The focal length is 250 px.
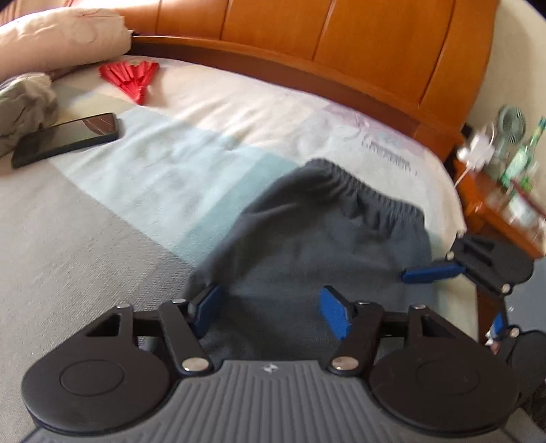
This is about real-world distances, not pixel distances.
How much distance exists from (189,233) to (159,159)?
112mm

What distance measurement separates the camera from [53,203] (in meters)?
0.173

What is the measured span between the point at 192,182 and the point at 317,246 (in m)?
0.132

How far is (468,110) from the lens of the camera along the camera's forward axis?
1.261ft

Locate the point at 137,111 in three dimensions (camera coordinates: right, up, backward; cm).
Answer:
(-20.3, 18.0, -32.0)

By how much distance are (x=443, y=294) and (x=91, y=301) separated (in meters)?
0.310

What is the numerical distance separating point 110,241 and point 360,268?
20.1cm

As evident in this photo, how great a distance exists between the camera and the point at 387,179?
0.325 meters

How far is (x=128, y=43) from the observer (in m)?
0.497

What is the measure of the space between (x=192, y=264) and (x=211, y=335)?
0.057 meters

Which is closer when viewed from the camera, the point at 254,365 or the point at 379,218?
the point at 254,365

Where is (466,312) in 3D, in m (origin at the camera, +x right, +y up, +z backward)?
(0.216, -0.091, -0.208)

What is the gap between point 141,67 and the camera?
41.8 cm

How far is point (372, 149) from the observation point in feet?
1.246

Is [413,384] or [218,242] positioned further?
[218,242]

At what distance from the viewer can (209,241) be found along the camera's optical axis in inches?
7.61

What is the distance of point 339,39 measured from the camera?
0.429 m

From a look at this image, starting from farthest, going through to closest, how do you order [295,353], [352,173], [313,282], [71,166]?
[352,173] > [71,166] > [313,282] > [295,353]

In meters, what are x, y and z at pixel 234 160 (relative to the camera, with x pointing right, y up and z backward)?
(-0.039, 0.076, -0.274)

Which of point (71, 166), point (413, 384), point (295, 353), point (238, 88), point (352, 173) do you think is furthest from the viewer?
point (238, 88)

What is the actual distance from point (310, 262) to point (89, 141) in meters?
0.292

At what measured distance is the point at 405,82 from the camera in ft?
1.392
